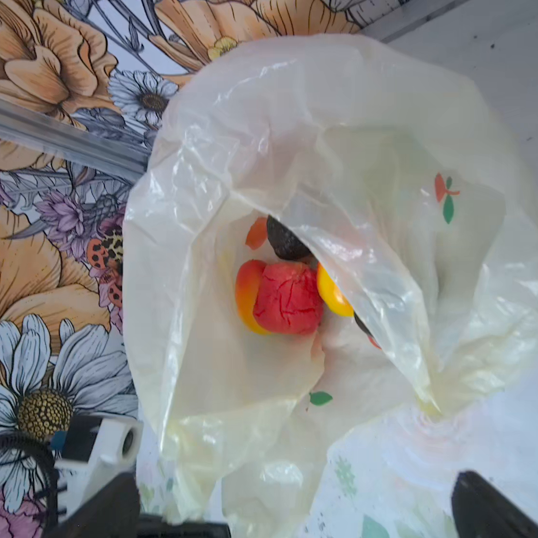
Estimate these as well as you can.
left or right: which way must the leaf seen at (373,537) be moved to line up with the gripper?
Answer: left
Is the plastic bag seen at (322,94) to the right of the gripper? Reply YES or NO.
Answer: YES
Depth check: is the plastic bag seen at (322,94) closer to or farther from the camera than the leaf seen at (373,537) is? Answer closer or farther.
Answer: closer
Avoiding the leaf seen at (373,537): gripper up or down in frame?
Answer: up
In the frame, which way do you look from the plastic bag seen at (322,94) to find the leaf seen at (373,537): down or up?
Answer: down
